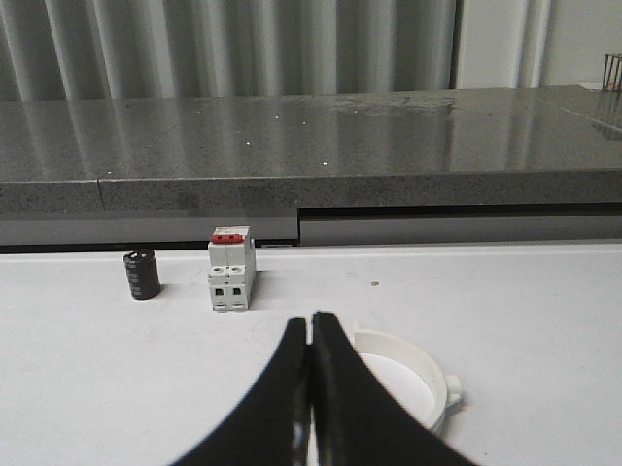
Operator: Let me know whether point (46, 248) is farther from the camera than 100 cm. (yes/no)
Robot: no
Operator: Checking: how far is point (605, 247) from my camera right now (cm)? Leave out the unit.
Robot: 57.8
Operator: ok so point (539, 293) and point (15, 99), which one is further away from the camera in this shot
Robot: point (15, 99)
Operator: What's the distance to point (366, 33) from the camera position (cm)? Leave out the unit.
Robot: 106.4
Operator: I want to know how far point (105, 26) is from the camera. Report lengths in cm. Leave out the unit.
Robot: 106.0
